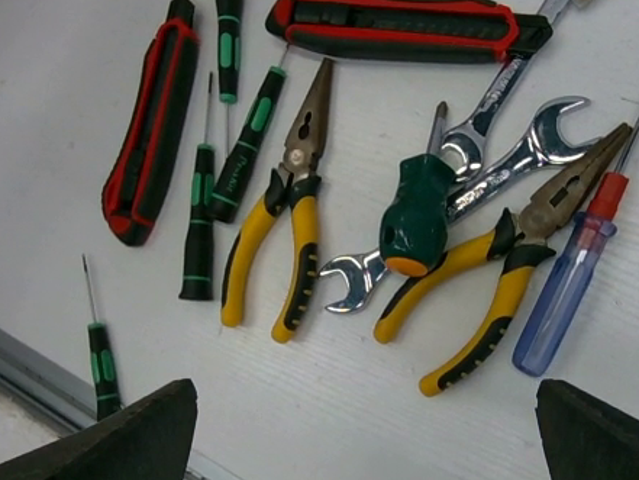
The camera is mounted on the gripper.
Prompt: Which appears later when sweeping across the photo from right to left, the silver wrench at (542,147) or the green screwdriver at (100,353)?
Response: The green screwdriver

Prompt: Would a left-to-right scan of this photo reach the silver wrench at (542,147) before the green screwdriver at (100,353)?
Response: No

